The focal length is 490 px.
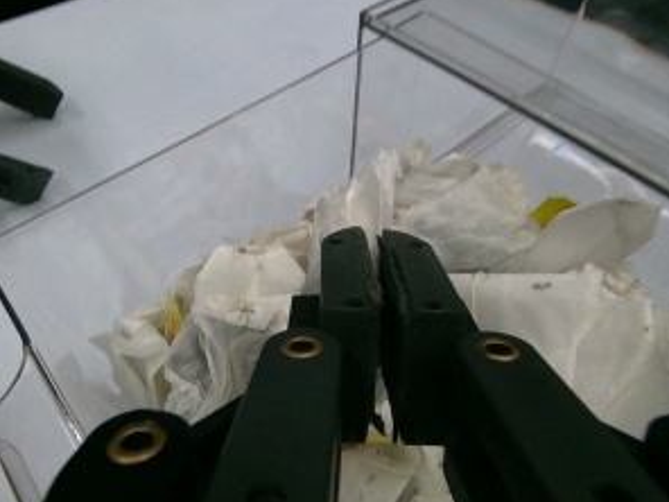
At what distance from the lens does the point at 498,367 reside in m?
0.067

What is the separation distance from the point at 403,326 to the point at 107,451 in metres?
0.045

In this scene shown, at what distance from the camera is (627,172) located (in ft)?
0.411

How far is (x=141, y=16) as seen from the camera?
1.253ft

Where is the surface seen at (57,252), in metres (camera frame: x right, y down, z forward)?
(-0.141, 0.001, 0.248)

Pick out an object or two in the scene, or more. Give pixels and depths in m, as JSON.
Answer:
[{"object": "crumpled paper", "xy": [532, 265], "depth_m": 0.153}, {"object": "box wall", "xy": [206, 179], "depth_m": 0.280}]

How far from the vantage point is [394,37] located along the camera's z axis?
16.6 centimetres

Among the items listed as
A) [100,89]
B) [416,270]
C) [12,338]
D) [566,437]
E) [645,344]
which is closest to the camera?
[566,437]

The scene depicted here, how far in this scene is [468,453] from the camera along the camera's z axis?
70 millimetres

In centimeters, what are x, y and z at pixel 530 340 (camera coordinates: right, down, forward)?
(5.8, 2.6, 14.5)

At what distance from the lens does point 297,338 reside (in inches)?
2.91

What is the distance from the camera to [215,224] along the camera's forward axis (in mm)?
262

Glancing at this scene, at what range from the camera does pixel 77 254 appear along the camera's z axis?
0.248m

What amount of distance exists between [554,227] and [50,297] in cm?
22.1

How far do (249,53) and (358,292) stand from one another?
316 millimetres

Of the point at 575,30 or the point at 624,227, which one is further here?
the point at 575,30

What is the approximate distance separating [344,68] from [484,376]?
31.6 cm

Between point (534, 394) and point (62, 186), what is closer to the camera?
point (534, 394)
